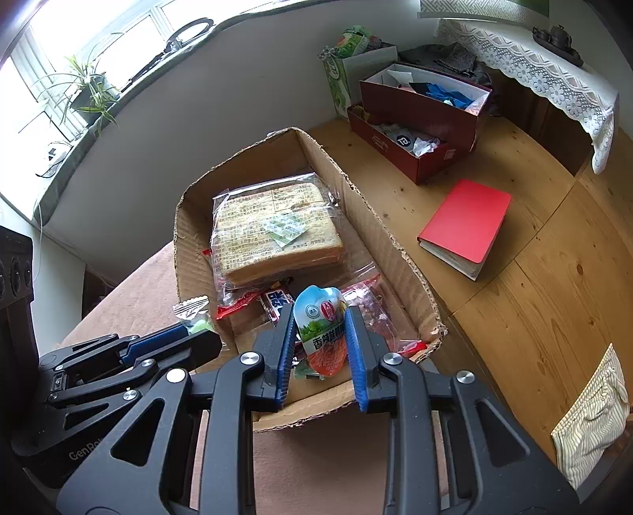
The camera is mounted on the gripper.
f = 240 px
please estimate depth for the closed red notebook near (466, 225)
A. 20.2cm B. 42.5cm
B. 42.5cm
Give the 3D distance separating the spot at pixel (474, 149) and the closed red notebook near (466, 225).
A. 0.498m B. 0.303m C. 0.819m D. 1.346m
B. 0.303m
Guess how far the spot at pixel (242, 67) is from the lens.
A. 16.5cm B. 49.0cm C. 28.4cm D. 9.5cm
B. 49.0cm
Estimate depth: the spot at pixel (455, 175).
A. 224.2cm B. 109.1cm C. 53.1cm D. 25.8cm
C. 53.1cm
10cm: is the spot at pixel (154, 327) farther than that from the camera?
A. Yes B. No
A. Yes
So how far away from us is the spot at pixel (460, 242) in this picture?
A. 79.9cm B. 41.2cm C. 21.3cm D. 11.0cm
B. 41.2cm
